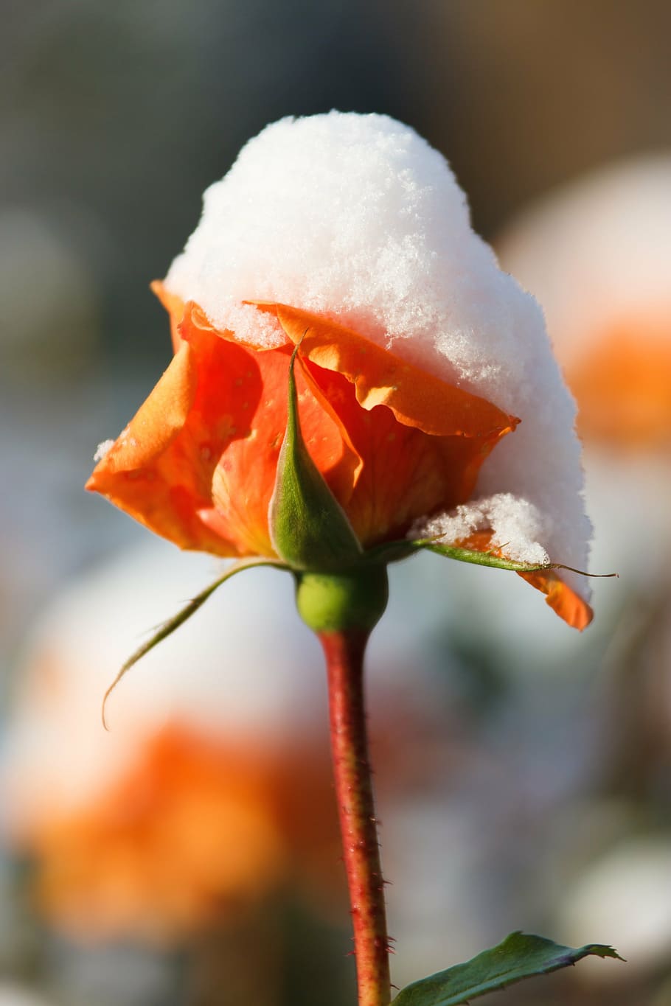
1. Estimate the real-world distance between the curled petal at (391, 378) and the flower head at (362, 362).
4 mm.
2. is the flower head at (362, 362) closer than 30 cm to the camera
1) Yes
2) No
1)
